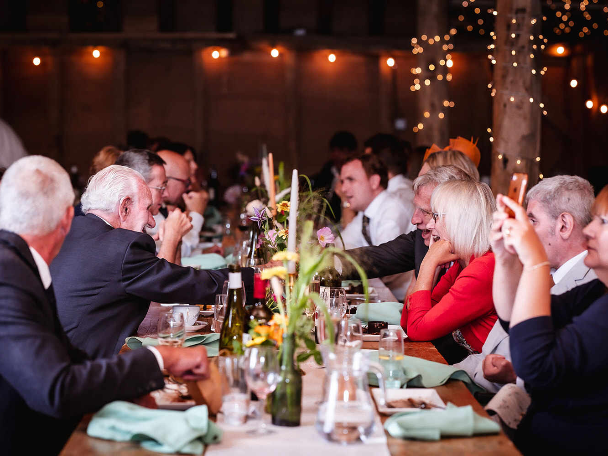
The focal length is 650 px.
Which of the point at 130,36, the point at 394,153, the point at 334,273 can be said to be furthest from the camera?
the point at 130,36

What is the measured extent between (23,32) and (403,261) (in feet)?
25.8

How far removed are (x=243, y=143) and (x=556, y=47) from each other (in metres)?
4.82

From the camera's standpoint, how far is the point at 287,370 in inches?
55.5

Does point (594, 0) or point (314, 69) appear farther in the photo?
point (314, 69)

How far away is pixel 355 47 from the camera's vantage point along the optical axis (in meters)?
9.30

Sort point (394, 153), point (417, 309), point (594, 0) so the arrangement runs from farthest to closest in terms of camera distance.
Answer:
point (594, 0)
point (394, 153)
point (417, 309)

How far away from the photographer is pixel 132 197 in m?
2.53

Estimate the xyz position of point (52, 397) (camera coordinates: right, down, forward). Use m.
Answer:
(-0.51, 0.34, 1.30)

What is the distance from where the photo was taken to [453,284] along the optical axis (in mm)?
2521

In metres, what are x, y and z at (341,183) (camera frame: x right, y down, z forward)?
(0.27, -0.32, 4.78)

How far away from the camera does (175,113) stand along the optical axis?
31.4 feet

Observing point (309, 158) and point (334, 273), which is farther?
point (309, 158)

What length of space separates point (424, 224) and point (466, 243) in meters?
0.69

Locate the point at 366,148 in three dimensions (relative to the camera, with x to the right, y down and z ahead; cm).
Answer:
(53, -67, 545)

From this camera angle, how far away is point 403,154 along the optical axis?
17.2ft

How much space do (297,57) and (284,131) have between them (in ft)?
3.58

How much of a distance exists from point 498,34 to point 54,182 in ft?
11.3

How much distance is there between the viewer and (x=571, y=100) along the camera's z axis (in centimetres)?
983

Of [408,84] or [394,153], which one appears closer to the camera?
[394,153]

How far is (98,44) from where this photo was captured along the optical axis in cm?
899

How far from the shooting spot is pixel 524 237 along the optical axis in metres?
1.53

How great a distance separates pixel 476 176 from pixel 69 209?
2.58 meters
